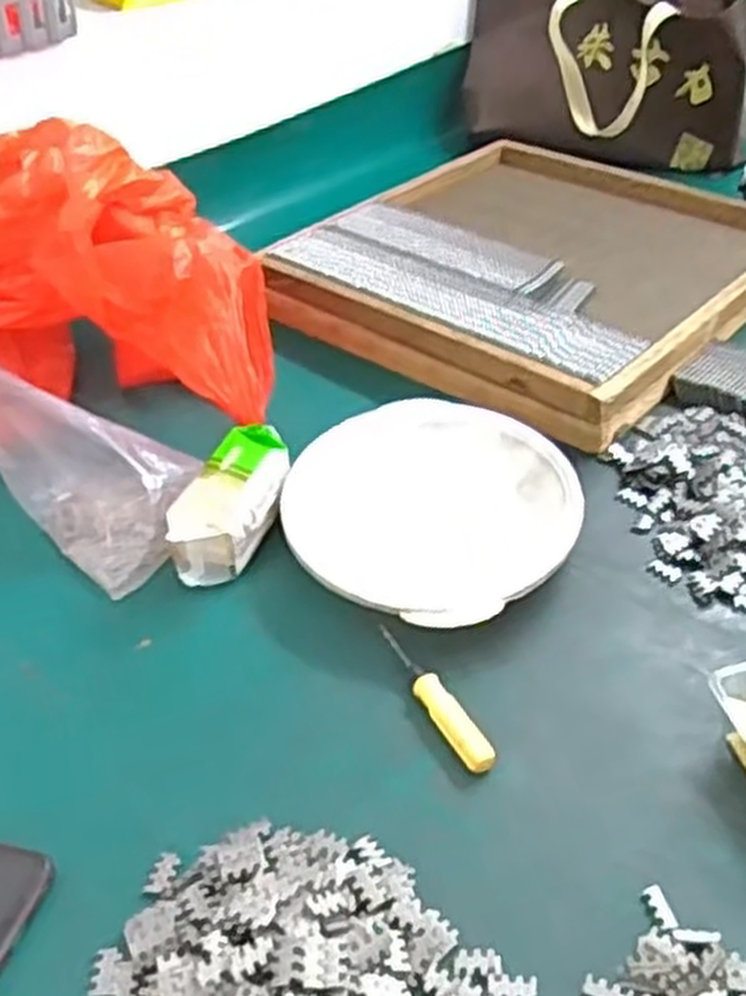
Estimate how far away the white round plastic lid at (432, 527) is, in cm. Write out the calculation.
Edges: (280, 514), (585, 514)
Real size ≈ 21.0 cm
Size in the image = 585 - 280 = 305 px
Focal length ≈ 1000 px
Distance = focal length · real size / size in the image = 1000 · 21.0 / 305 = 68.9 cm
